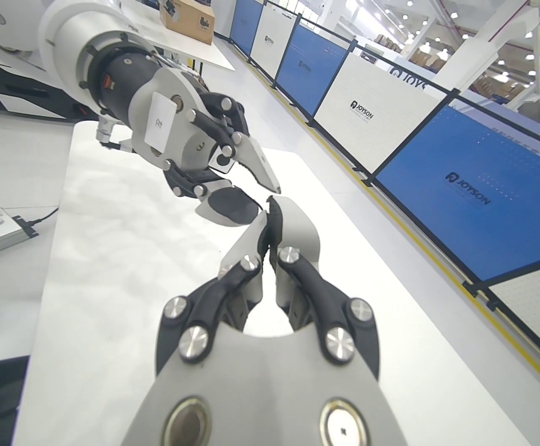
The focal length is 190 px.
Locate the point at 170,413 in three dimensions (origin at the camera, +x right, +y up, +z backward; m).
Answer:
(-0.027, -0.048, -0.044)

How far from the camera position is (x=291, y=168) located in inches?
21.31

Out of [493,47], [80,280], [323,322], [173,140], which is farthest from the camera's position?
[493,47]

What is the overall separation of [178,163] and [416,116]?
2415mm

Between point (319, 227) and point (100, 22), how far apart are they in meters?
0.410

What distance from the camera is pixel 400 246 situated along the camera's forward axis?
1631 mm

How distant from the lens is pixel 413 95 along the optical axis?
1886 millimetres

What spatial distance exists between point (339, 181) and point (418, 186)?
0.784 metres

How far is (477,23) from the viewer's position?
260.6cm

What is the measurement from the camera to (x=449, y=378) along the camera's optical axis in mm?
318

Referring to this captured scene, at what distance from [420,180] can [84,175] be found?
231.9cm

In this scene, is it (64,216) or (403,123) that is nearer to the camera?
(64,216)

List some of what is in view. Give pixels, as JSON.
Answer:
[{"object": "cable", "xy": [41, 219]}]

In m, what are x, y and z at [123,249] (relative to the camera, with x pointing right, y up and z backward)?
(-0.214, -0.054, -0.252)

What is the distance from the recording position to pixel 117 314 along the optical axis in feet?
0.690

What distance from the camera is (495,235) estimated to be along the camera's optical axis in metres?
1.463

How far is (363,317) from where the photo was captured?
0.215 ft
